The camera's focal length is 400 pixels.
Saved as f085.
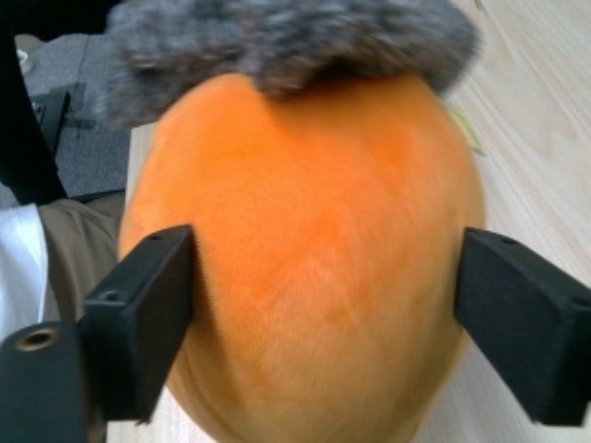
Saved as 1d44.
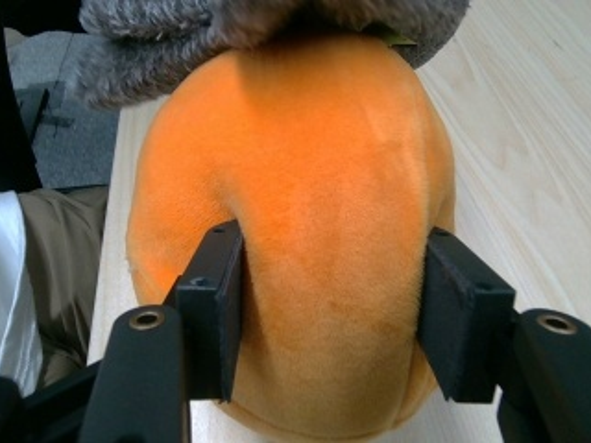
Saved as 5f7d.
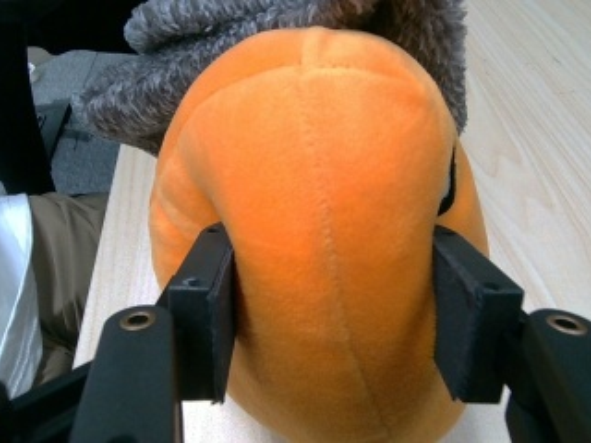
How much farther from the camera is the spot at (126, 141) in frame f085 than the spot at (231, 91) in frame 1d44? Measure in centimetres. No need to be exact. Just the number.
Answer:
110
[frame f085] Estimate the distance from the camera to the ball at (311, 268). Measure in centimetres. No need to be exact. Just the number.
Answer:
9
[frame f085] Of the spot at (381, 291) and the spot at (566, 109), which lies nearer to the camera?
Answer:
spot at (381, 291)
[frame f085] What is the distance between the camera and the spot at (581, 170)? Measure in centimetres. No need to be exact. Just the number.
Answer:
22
